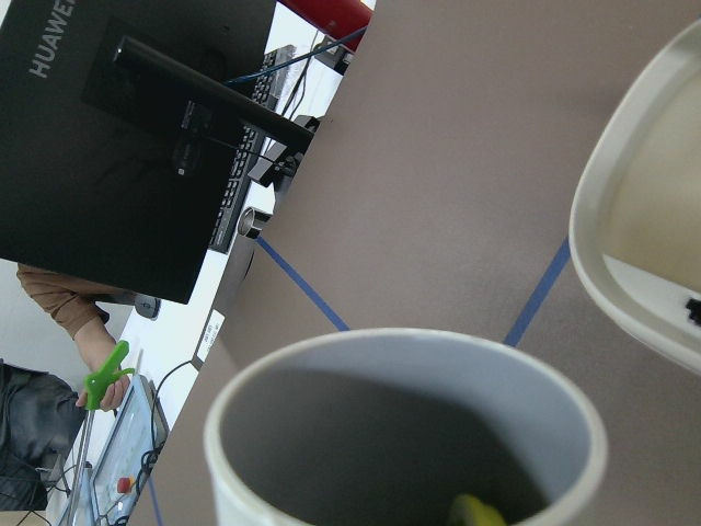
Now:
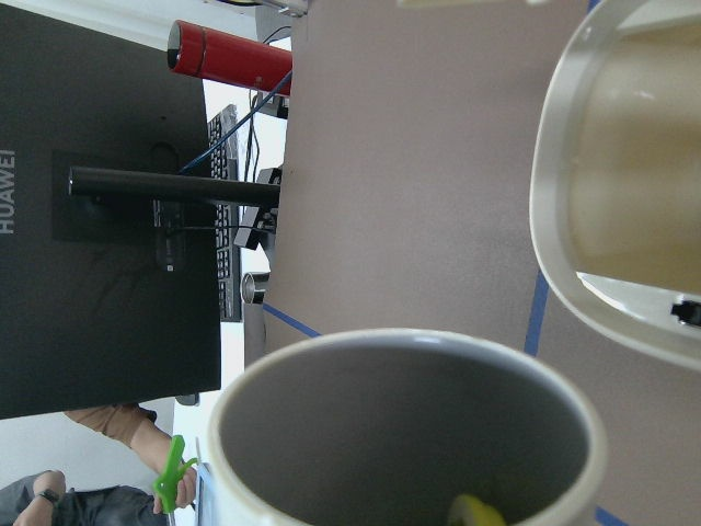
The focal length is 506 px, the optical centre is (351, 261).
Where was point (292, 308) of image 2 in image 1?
[287, 249]
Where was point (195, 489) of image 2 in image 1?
[123, 397]
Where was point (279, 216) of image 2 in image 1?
[303, 162]
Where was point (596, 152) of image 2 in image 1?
[657, 158]
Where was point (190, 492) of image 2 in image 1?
[117, 398]
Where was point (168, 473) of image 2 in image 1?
[101, 374]
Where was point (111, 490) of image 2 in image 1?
[38, 374]
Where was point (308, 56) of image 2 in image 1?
[387, 17]
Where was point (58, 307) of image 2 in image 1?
[63, 166]
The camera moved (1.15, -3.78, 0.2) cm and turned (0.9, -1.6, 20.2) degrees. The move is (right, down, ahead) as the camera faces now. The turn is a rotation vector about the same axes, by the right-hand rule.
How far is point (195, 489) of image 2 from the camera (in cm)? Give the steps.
Same point in image 1: (123, 397)
Lens distortion: small
With the camera's turn undone = (123, 397) rotated by (-0.9, 1.6, -20.2) degrees = (200, 472)
Shift in y = 472 - 489 = -17 px
Pixels from centre = 472 - 261 = 211 px
Depth = (focal length * move down - pixels from centre * move ahead) / shift = (506 * (-3.78) - 211 * 0.2) / (-17) = (-1912.68 - 42.2) / (-17) = -1954.88 / (-17) = 115.0 cm
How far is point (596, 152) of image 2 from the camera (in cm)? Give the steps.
Same point in image 1: (657, 158)
Lens distortion: small
With the camera's turn undone = (657, 158) rotated by (-0.9, 1.6, -20.2) degrees = (621, 62)
Shift in y = 62 - 152 = -90 px
Pixels from centre = 62 - 261 = -199 px
Depth = (focal length * move down - pixels from centre * move ahead) / shift = (506 * (-3.78) - (-199) * 0.2) / (-90) = (-1912.68 - (-39.8)) / (-90) = -1872.88 / (-90) = 20.8 cm
